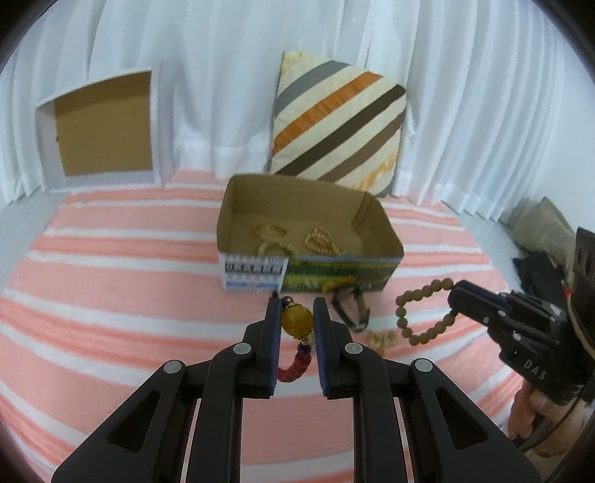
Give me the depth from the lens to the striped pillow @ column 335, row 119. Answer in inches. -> 20.4
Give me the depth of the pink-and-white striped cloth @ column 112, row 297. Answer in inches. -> 10.3
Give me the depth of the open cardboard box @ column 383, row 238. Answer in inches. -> 16.3
